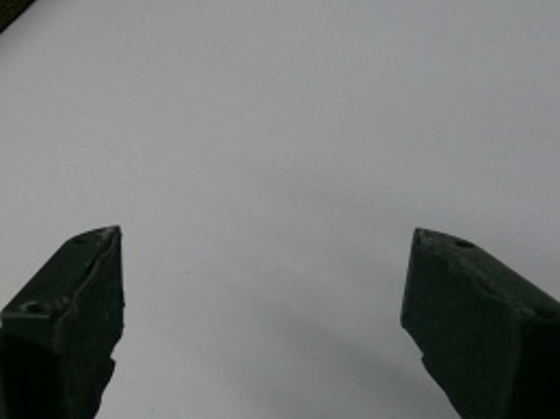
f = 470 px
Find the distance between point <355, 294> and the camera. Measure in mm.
188mm
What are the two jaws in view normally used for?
Gripping and holding objects
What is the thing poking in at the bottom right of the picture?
A gripper finger
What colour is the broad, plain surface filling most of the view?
Pale grey or white
